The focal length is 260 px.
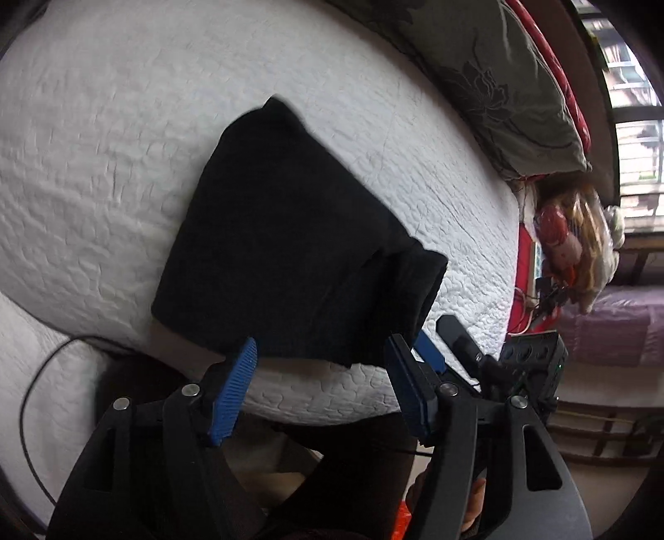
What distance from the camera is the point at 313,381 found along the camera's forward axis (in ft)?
0.790

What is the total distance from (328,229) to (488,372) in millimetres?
167

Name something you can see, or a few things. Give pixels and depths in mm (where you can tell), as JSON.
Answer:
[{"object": "window", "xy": [635, 125]}, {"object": "black cable", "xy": [25, 401]}, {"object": "grey floral pillow", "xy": [498, 83]}, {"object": "white quilted bed", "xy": [104, 146]}, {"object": "black pants", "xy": [286, 249], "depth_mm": 161}]

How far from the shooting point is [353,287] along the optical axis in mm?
191

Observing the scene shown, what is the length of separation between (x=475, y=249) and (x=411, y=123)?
23.4 centimetres

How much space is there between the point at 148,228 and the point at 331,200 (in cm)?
13.0

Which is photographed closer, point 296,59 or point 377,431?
point 296,59

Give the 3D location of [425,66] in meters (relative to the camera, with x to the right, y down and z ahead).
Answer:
(0.203, -0.399, 0.345)

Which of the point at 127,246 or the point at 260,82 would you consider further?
the point at 260,82

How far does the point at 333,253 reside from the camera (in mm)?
173

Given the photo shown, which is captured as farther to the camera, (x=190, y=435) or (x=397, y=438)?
(x=397, y=438)

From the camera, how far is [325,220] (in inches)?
6.60

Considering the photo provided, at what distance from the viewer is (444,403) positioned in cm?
6.3

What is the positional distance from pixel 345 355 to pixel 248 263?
0.106m

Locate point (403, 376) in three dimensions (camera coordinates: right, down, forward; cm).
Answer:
(3.0, 3.8, 8.5)

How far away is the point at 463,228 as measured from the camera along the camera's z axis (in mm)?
359

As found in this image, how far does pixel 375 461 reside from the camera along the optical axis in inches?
11.26

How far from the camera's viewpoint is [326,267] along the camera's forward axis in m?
0.174
